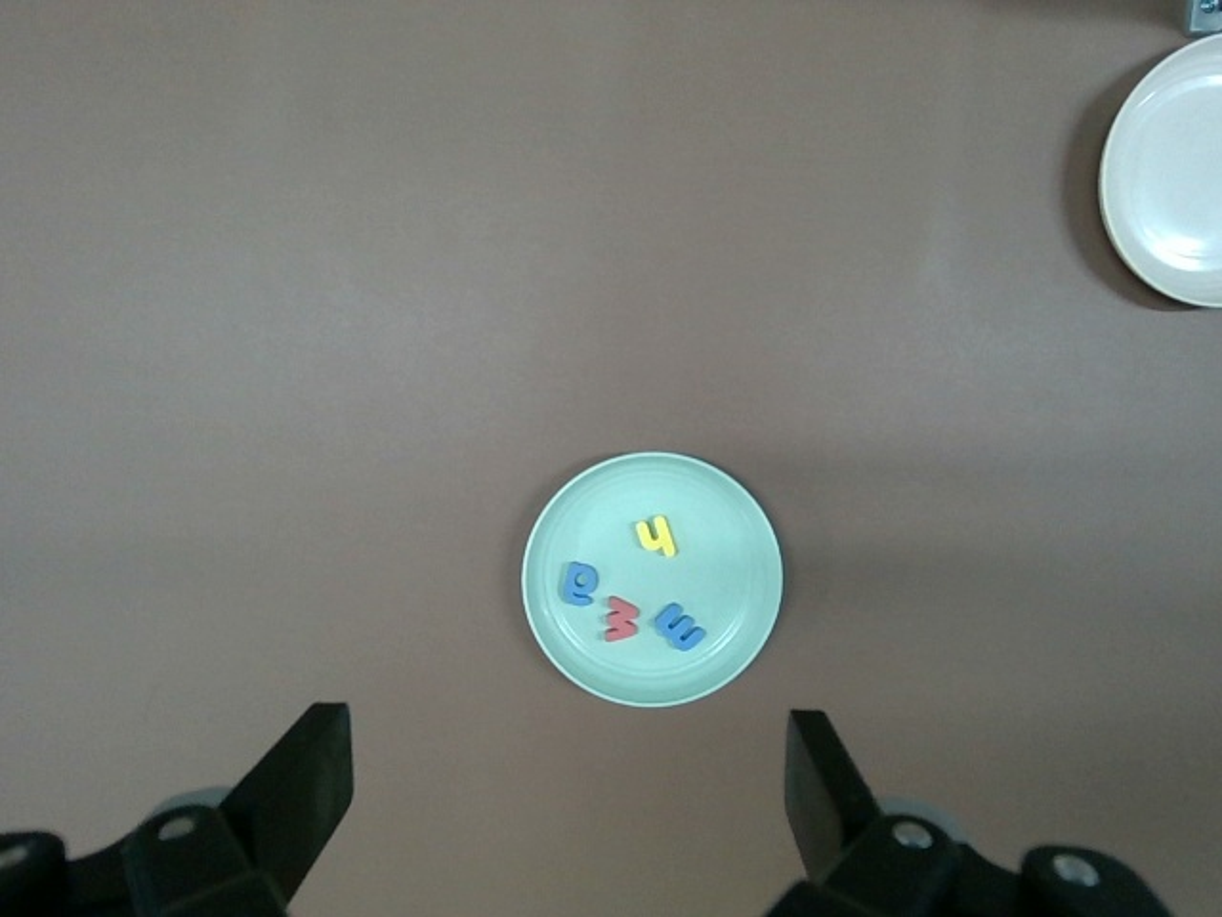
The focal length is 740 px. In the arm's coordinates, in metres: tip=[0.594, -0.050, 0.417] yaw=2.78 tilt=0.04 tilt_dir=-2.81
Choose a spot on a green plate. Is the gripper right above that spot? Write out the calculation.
Green plate: at (722, 577)
Where the gripper would land: (589, 512)
Offset right in the picture ≈ 0.104 m
Offset up in the picture ≈ -0.056 m
Picture right, in the arm's axes = (cos(yaw), sin(yaw)) = (cos(2.78), sin(2.78)) = (-0.935, 0.354)
Picture up, in the arm's axes = (-sin(yaw), cos(yaw)) = (-0.354, -0.935)
Move = offset right × picture right + offset up × picture up = 0.104 × (-0.935, 0.354) + (-0.056) × (-0.354, -0.935) = (-0.077, 0.089) m
Target = tip + move = (0.594, -0.050) + (-0.077, 0.089) = (0.517, 0.039) m
Length of the move = √((-0.077)² + 0.089²) = 0.118 m
Lined up (within 0.02 m)? 0.118 ≥ 0.02, so no
